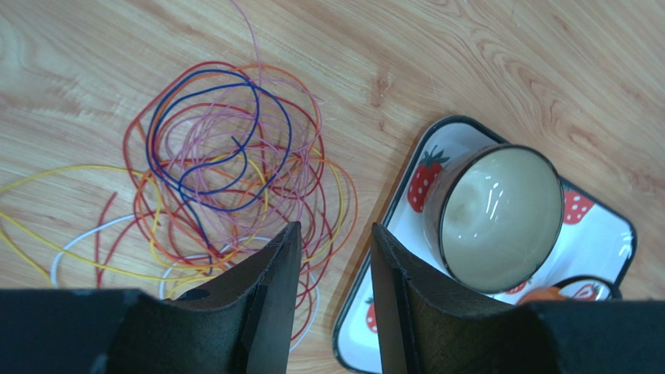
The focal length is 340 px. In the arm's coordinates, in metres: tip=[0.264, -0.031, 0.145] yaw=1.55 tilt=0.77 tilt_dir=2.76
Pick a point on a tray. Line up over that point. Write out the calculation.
Tray: at (596, 241)
Spot straight below the gripper: (280, 184)
Gap right in the picture ≈ 0.394 m
Gap up in the picture ≈ -0.086 m
Picture right, in the arm's axes = (cos(yaw), sin(yaw)) = (cos(1.55), sin(1.55)) = (0.021, 1.000)
Picture up, in the arm's axes = (-sin(yaw), cos(yaw)) = (-1.000, 0.021)
Move = gap right × picture right + gap up × picture up = 0.394 × (0.021, 1.000) + (-0.086) × (-1.000, 0.021) = (0.094, 0.392) m
New position = tip + move = (0.264, -0.031) + (0.094, 0.392) = (0.358, 0.361) m
Distance to move = √(0.094² + 0.392²) = 0.403 m
Already lined up (within 0.02 m)? 0.403 ≥ 0.02, so no
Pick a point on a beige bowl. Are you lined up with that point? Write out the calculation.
Beige bowl: at (492, 212)
Spot straight below the gripper: (280, 184)
Gap right in the picture ≈ 0.202 m
Gap up in the picture ≈ -0.030 m
Picture right, in the arm's axes = (cos(yaw), sin(yaw)) = (cos(1.55), sin(1.55)) = (0.021, 1.000)
Picture up, in the arm's axes = (-sin(yaw), cos(yaw)) = (-1.000, 0.021)
Move = gap right × picture right + gap up × picture up = 0.202 × (0.021, 1.000) + (-0.030) × (-1.000, 0.021) = (0.034, 0.201) m
New position = tip + move = (0.264, -0.031) + (0.034, 0.201) = (0.298, 0.170) m
Distance to move = √(0.034² + 0.201²) = 0.204 m
Lined up (within 0.02 m)? 0.204 ≥ 0.02, so no
